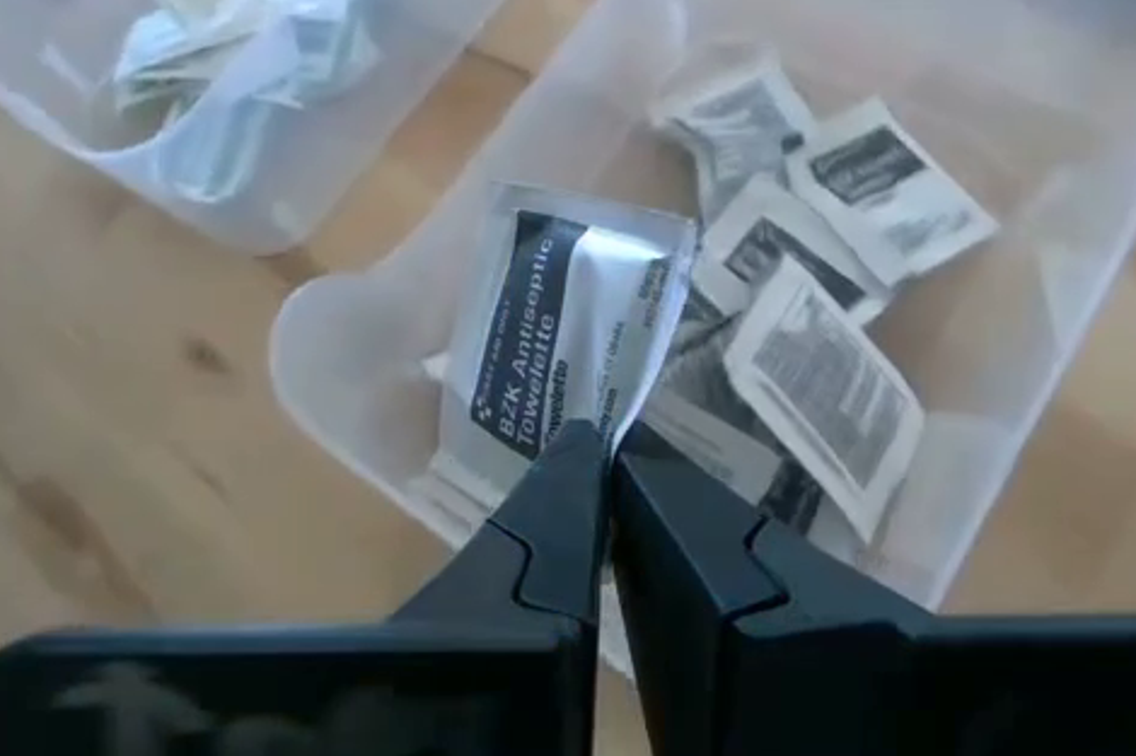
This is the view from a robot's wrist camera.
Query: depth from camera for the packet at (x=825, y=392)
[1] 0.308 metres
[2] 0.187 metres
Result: 2
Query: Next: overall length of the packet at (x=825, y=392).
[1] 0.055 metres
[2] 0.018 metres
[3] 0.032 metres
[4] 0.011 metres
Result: 1
